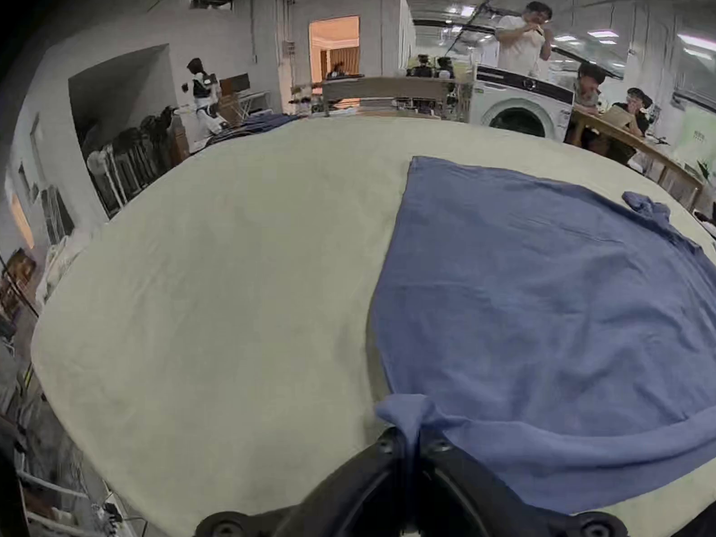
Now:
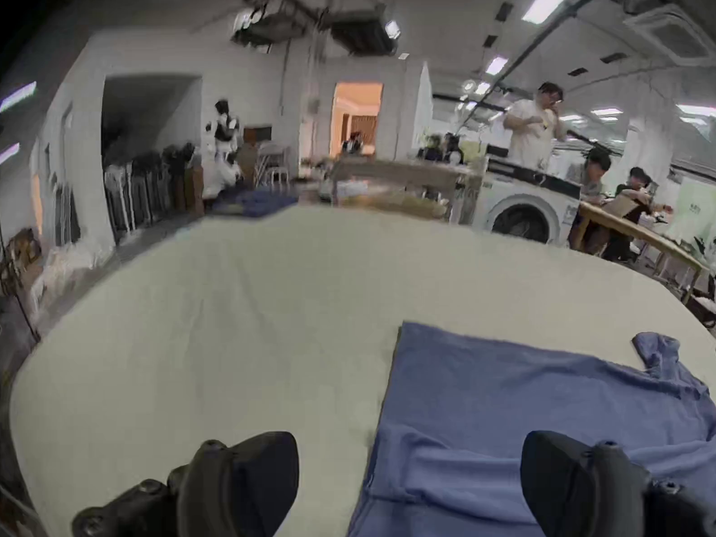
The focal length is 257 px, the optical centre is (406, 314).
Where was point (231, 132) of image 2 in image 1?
[209, 86]
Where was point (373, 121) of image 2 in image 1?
[354, 51]
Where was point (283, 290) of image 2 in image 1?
[303, 156]
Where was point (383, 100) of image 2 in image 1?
[361, 31]
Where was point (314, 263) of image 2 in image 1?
[326, 142]
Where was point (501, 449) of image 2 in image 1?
[509, 218]
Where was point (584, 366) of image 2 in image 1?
[574, 190]
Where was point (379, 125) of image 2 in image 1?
[361, 54]
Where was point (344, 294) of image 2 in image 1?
[357, 151]
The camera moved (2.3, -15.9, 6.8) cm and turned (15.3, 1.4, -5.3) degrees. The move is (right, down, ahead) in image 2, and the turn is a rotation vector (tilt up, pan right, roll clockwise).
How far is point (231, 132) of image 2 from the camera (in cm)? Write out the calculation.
Match in image 1: (209, 86)
Lens distortion: too large to triangulate
Depth ≈ 226.2 cm
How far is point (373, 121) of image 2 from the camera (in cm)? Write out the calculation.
Match in image 1: (354, 51)
Lens distortion: too large to triangulate
Depth ≈ 490.5 cm
